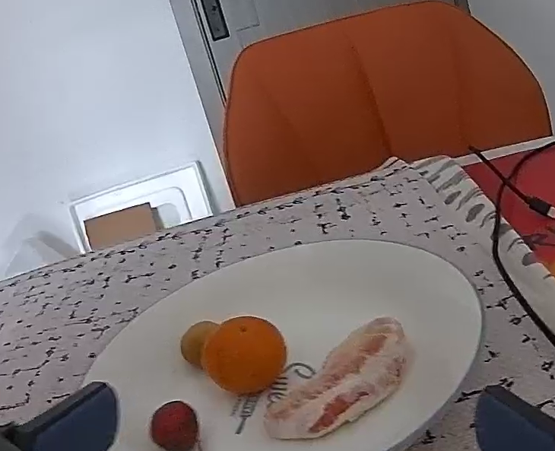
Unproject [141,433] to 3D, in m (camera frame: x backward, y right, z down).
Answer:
(-0.267, -0.069, 0.104)

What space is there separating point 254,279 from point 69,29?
1622 millimetres

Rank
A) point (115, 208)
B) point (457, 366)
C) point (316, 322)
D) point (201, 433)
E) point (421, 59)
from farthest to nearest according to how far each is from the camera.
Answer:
point (115, 208) > point (421, 59) > point (316, 322) > point (201, 433) > point (457, 366)

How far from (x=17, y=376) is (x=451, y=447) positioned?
31.0 centimetres

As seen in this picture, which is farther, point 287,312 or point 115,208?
point 115,208

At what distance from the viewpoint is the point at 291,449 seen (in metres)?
0.243

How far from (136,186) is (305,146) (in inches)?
45.61

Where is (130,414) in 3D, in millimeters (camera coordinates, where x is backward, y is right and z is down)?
(-279, -78, 98)

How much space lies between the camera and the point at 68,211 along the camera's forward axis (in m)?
1.889

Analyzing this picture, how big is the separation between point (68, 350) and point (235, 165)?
410mm

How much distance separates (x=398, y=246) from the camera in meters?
0.325

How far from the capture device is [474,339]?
22.9cm

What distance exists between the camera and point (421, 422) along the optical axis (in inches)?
7.60

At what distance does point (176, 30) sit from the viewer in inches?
66.48

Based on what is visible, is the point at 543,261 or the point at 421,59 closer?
the point at 543,261

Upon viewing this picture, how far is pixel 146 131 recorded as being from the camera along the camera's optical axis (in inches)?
70.82

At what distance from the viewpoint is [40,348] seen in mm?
413

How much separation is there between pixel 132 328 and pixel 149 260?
198 millimetres

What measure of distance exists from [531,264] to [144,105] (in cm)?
162.2

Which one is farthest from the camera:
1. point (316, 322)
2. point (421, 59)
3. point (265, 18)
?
point (265, 18)

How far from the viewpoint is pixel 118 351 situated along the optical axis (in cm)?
31.5

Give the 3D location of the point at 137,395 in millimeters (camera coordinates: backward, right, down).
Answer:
(-295, -77, 92)

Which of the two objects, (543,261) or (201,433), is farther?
(543,261)
